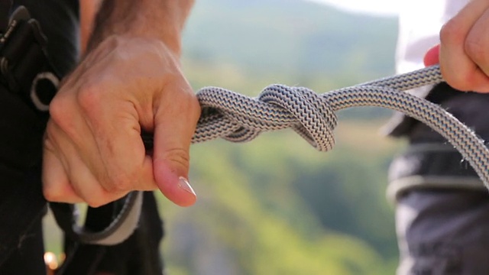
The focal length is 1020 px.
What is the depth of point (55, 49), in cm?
71.0
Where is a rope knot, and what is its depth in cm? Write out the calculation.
Position in the image: (305, 113)
Edge pixels: (270, 85), (334, 139)
Span in the image = sqrt((334 - 270)^2 + (139 - 85)^2) = 84 px
Actual span ≈ 5.0 cm
Distance = focal length * actual span / span in the image = 1020 * 5.0 / 84 = 60.7 cm
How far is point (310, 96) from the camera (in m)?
0.61
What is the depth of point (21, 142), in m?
0.66
